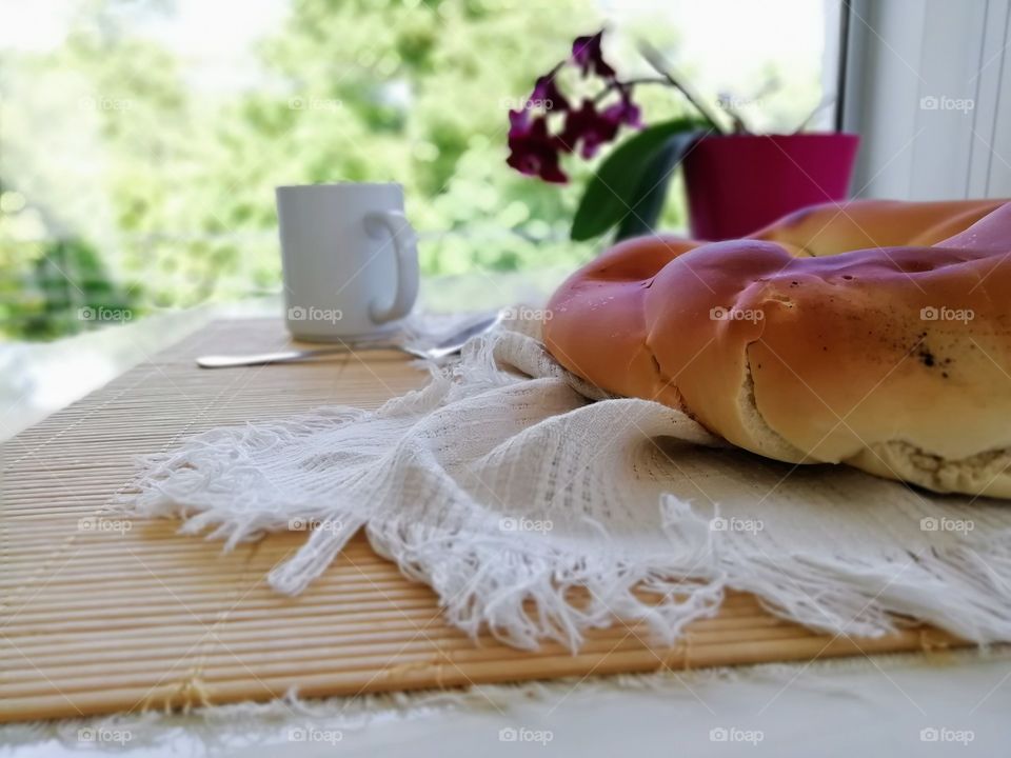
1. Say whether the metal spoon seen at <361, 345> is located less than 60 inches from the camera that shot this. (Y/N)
Y
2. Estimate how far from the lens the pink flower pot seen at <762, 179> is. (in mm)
About 698 millimeters.
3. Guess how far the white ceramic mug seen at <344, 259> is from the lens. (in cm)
Estimated at 65.0 centimeters.
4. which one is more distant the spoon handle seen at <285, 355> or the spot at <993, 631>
The spoon handle seen at <285, 355> sits farther back.
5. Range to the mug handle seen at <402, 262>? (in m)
0.653 meters or so.
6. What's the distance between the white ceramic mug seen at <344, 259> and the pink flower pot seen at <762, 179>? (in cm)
~28.7 centimeters
